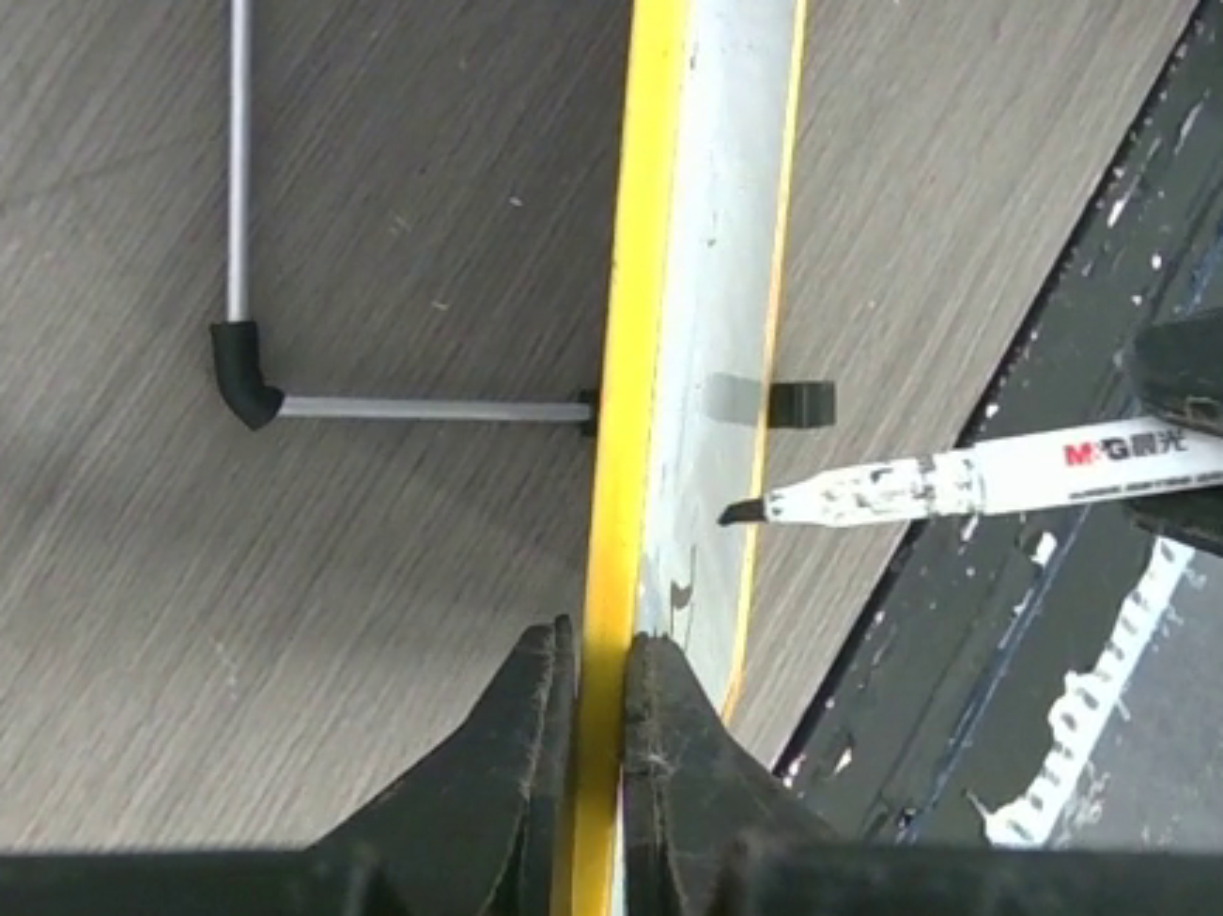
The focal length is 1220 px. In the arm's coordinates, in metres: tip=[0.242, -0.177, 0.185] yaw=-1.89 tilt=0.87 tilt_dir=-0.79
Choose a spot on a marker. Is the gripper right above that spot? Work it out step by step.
Marker: pixel (1114, 460)
Going straight down, the gripper lands at: (271, 510)
Offset right in the image ≈ 0.064 m
Offset up in the image ≈ 0.023 m
Image right, in the arm's axes = (cos(yaw), sin(yaw)) = (cos(-1.89), sin(-1.89)) = (-0.314, -0.949)
Image up, in the arm's axes = (-sin(yaw), cos(yaw)) = (0.949, -0.314)
Move = offset right × image right + offset up × image up = 0.064 × (-0.314, -0.949) + 0.023 × (0.949, -0.314) = (0.002, -0.068) m
Goal = tip + move = (0.242, -0.177) + (0.002, -0.068) = (0.244, -0.245) m
Distance to move = √(0.002² + (-0.068)²) = 0.068 m
Lined up (within 0.02 m)? 0.068 ≥ 0.02, so no
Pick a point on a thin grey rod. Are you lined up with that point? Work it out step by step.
Thin grey rod: pixel (240, 21)
Going straight down, the gripper lands at: (271, 510)
Offset right in the image ≈ -0.004 m
Offset up in the image ≈ 0.115 m
Image right, in the arm's axes = (cos(yaw), sin(yaw)) = (cos(-1.89), sin(-1.89)) = (-0.314, -0.949)
Image up, in the arm's axes = (-sin(yaw), cos(yaw)) = (0.949, -0.314)
Move = offset right × image right + offset up × image up = -0.004 × (-0.314, -0.949) + 0.115 × (0.949, -0.314) = (0.110, -0.032) m
Goal = tip + move = (0.242, -0.177) + (0.110, -0.032) = (0.352, -0.209) m
Distance to move = √(0.110² + (-0.032)²) = 0.115 m
Lined up (within 0.02 m)? 0.115 ≥ 0.02, so no
